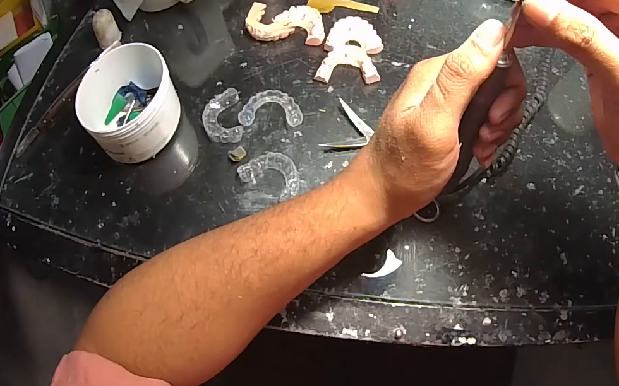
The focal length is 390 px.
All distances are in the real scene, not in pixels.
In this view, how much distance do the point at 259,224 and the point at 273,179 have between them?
10.4 centimetres

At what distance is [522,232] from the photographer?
0.313 meters

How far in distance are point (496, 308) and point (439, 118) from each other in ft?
0.659

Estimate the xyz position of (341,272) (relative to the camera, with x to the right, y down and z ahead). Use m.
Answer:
(0.024, 0.063, 0.308)

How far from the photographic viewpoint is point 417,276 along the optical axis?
1.001 feet

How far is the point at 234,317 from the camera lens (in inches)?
9.30

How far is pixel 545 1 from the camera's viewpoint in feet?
0.438

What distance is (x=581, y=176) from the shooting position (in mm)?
331

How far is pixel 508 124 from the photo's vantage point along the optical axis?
201 millimetres

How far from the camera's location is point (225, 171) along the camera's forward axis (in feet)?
1.112

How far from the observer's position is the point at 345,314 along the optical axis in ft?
0.972

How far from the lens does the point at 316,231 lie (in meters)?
0.225

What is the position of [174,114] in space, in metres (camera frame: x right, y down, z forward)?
(-0.130, -0.068, 0.343)

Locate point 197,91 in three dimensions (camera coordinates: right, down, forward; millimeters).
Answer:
(-118, -97, 374)
